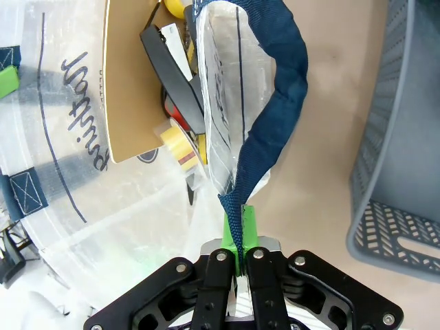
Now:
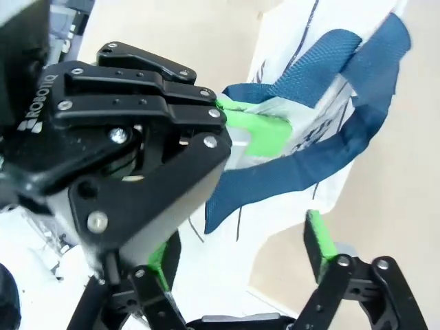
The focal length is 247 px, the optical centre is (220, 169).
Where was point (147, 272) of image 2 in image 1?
on the gripper
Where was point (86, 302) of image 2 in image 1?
on the gripper
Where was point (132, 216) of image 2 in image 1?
on the gripper
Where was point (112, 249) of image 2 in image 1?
on the gripper
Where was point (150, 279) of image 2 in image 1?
on the gripper
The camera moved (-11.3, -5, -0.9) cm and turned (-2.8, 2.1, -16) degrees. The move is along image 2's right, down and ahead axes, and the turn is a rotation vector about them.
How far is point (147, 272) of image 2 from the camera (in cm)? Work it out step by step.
In image 1: it moves with the camera, so can't triangulate
Depth by eye ~ 9.0 cm
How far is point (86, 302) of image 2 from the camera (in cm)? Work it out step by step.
In image 1: it moves with the camera, so can't triangulate
Depth by eye ~ 7.7 cm
